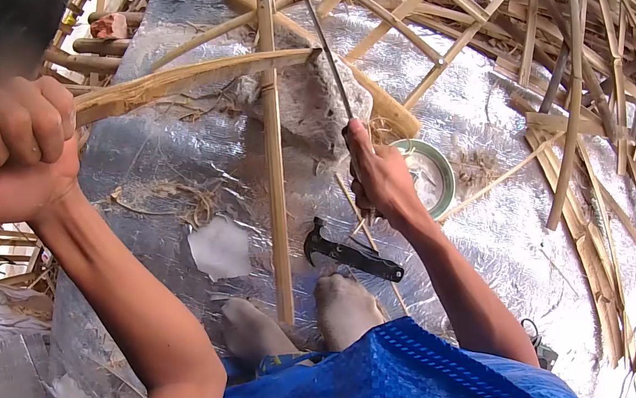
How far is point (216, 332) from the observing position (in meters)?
0.526

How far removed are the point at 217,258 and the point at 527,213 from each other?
53.9cm

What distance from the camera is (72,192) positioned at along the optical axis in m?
0.194

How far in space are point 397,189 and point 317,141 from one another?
144 mm

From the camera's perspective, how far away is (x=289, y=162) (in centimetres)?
54.5

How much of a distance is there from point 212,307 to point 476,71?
0.635 m

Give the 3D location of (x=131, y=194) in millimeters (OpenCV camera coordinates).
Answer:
(-341, -14, 554)

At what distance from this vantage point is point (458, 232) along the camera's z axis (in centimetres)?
51.3

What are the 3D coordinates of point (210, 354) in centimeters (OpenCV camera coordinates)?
(-10.8, 15.9, 30.7)

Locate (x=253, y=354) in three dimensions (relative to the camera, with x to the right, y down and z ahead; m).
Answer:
(-0.097, 0.243, 0.485)

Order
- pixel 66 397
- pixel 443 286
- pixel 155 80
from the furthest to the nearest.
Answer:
1. pixel 66 397
2. pixel 443 286
3. pixel 155 80

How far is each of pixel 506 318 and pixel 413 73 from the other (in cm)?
42.4

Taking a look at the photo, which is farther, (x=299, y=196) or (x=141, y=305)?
(x=299, y=196)

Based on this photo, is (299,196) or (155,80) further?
(299,196)

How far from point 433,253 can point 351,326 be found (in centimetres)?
19.3

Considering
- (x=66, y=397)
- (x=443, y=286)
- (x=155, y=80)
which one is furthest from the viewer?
(x=66, y=397)

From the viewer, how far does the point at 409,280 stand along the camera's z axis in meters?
0.506

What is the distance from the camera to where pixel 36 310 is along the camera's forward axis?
95.0 cm

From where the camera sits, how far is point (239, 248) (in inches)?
20.92

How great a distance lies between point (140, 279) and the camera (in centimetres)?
25.1

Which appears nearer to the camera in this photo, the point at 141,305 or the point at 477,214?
the point at 141,305

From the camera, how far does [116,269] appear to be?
0.228 meters

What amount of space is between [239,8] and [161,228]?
0.449 meters
